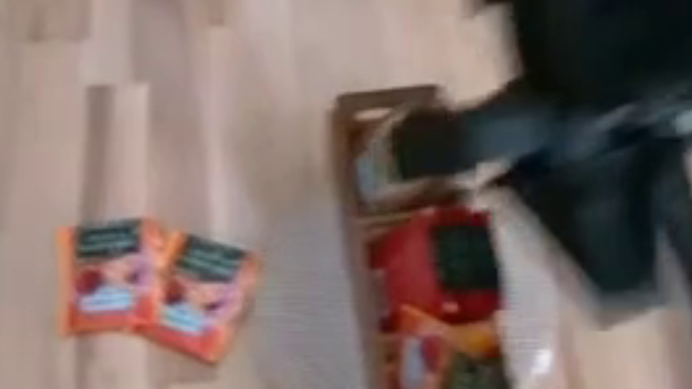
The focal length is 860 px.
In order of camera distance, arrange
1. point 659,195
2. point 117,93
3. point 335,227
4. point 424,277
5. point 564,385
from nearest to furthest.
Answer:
1. point 659,195
2. point 424,277
3. point 564,385
4. point 335,227
5. point 117,93

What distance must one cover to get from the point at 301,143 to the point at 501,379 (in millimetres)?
238

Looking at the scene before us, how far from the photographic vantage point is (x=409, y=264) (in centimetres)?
51.0

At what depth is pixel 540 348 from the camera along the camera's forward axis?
1.777ft

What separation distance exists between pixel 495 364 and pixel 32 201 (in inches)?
13.07

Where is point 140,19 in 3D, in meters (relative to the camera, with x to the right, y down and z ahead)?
(-0.154, -0.130, 0.667)

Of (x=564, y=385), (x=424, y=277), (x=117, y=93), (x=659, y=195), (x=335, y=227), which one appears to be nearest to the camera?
(x=659, y=195)

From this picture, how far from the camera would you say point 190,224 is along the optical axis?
1.919 ft

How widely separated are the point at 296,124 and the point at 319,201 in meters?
0.07

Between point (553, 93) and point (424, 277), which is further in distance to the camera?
point (424, 277)

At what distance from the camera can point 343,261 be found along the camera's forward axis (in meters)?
0.57

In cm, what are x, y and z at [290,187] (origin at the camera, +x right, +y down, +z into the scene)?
(-3.8, -0.3, 60.1)

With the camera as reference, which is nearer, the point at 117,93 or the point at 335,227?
the point at 335,227

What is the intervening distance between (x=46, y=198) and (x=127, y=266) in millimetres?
81

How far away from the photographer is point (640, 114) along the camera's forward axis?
33.5 cm

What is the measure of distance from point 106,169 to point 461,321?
27.6 centimetres

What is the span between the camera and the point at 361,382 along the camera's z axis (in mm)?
527

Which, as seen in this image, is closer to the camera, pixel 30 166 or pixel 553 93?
pixel 553 93

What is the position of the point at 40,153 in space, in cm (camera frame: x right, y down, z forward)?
(-21.2, -2.7, 60.9)

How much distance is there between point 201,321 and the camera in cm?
54.5

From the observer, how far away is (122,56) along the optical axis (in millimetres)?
651

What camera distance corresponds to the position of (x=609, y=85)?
1.064ft

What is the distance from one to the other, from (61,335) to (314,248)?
6.73 inches
